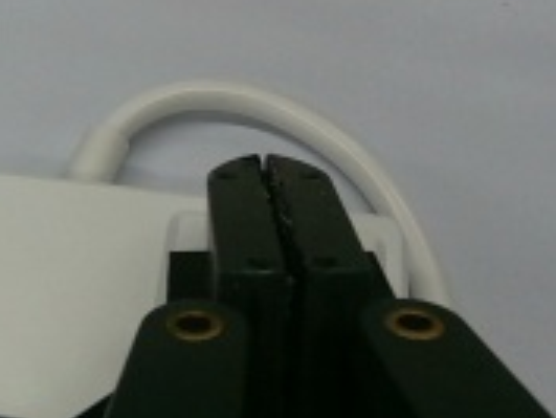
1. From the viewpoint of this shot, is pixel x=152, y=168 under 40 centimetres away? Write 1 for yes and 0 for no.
1
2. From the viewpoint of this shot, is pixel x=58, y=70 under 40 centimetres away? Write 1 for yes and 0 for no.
1
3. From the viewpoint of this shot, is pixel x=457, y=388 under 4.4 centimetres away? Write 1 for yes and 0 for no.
0
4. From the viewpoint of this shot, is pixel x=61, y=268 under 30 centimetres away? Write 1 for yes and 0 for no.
1
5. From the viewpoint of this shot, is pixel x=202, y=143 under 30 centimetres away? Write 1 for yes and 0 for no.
1
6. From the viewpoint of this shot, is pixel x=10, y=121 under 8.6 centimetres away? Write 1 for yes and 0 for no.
0
